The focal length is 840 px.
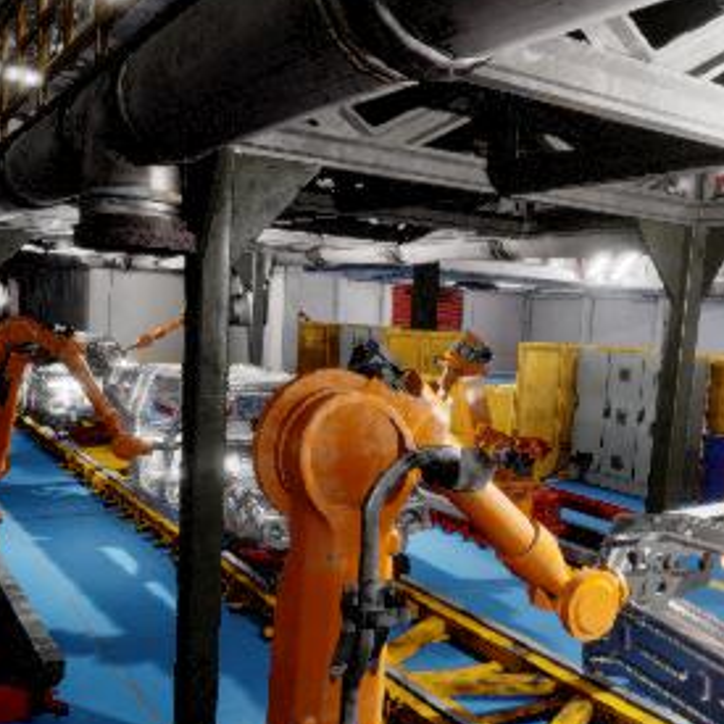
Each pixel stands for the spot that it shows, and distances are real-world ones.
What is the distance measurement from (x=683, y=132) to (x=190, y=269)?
2.47 metres

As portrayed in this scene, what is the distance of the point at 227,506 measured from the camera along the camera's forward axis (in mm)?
7335

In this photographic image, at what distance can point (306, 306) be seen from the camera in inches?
1335

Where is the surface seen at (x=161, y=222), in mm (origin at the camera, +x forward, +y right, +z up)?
(4179, -961, 657)

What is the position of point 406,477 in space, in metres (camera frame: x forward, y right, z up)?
(2.07, 0.11, -0.29)

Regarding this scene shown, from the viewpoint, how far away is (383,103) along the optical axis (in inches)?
262

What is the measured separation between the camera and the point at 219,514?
4.58 m

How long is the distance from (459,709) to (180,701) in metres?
1.67

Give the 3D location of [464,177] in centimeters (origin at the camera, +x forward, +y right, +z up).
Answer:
(537, 65, 113)

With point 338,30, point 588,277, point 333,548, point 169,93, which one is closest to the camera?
point 333,548

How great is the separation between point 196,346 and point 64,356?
3363 millimetres

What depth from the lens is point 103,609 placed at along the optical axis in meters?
6.99

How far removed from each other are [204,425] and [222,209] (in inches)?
44.5

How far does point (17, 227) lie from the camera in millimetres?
11501

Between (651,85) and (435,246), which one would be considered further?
(435,246)

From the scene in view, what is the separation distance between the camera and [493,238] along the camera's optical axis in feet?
28.1

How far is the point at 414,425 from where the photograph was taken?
2.31 meters

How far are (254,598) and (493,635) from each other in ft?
7.09

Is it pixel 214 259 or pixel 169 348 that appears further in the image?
pixel 169 348

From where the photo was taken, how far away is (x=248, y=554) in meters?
7.69

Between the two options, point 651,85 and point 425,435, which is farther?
point 651,85

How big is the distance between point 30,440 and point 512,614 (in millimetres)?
10451

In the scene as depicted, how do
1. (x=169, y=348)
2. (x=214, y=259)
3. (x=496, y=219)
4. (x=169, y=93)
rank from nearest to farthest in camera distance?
(x=169, y=93), (x=214, y=259), (x=496, y=219), (x=169, y=348)
